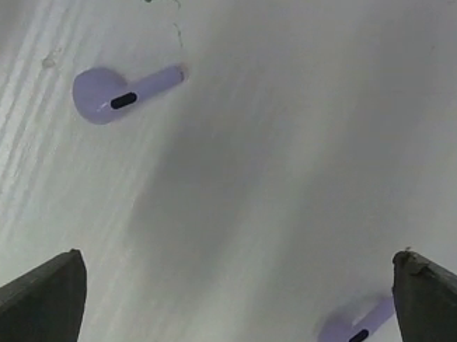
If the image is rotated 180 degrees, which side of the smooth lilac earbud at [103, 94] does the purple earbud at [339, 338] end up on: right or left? left
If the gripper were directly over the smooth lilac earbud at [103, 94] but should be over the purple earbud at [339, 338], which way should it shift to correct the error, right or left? right
